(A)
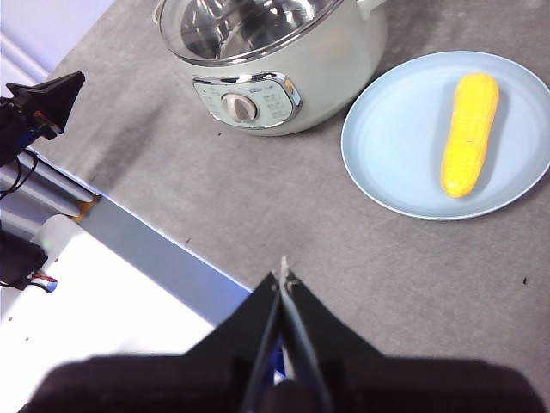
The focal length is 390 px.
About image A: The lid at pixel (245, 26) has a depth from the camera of 49.9 centimetres.
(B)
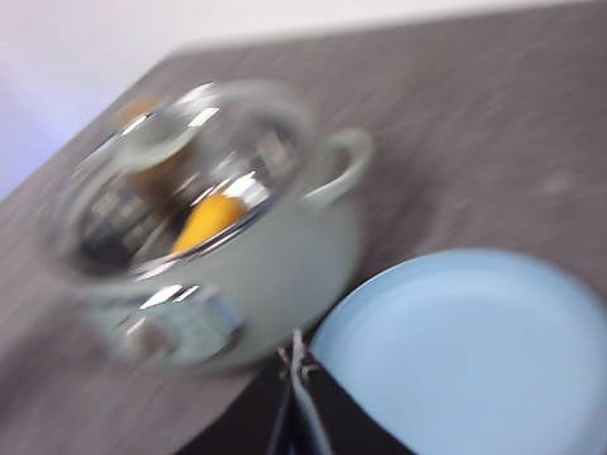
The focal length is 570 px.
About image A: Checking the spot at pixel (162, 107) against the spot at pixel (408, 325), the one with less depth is the spot at pixel (408, 325).
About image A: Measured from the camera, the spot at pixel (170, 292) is 45.0 centimetres away.
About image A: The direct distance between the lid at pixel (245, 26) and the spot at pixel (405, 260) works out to 35.2 centimetres.
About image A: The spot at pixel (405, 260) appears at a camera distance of 36.1 centimetres.
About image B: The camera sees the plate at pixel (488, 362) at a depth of 37.8 centimetres.
